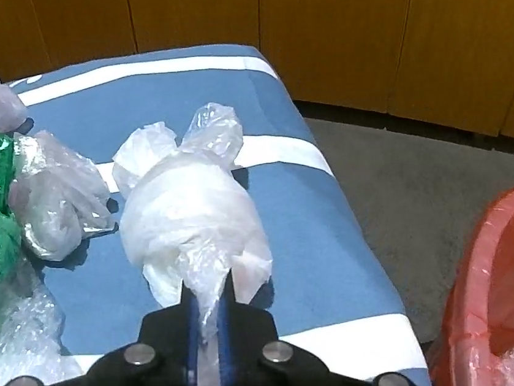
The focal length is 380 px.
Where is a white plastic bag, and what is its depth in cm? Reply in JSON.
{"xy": [189, 226], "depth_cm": 12.8}
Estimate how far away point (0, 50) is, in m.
1.247
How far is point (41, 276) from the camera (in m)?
0.186
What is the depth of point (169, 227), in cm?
13.1
